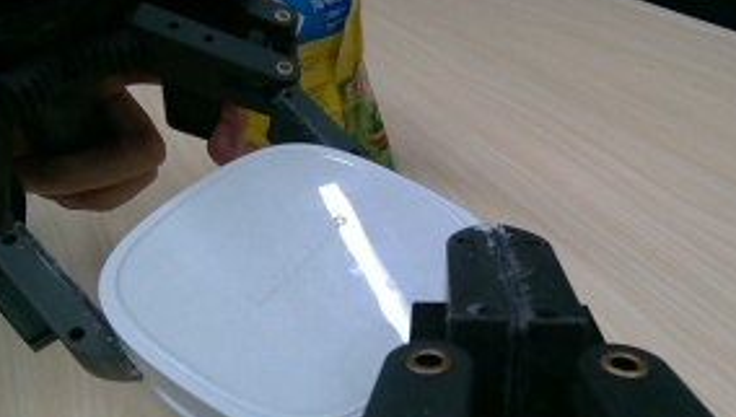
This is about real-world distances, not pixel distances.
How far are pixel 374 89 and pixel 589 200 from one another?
0.674ft

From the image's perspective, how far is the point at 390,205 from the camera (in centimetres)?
13.3

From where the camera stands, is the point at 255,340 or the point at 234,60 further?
the point at 234,60

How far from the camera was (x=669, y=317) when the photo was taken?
244mm

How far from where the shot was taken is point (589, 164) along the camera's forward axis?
0.343 metres

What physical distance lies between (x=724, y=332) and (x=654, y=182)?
0.113 m

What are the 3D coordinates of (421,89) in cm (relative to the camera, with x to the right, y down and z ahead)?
(4.3, -9.4, 44.5)

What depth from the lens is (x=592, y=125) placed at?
37.5 centimetres

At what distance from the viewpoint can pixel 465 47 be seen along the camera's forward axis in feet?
1.624

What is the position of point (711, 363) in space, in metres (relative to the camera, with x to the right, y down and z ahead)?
(0.147, 0.067, 0.222)

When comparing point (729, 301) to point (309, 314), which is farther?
point (729, 301)

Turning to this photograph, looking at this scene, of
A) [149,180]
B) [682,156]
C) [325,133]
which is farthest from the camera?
[682,156]

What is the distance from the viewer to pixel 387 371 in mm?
67

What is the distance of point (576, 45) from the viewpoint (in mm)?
475

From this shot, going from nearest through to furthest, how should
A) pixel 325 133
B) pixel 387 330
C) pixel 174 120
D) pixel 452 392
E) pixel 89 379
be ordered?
pixel 452 392
pixel 387 330
pixel 325 133
pixel 174 120
pixel 89 379

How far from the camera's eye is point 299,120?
0.179 metres

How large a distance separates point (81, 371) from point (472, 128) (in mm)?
270

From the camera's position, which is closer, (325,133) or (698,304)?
(325,133)

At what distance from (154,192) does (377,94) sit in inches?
6.96

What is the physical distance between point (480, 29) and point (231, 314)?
47.2 centimetres

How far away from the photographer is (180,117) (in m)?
0.210

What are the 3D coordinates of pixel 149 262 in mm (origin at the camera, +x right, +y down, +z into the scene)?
(-44, 11, 120)

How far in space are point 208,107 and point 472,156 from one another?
201 mm
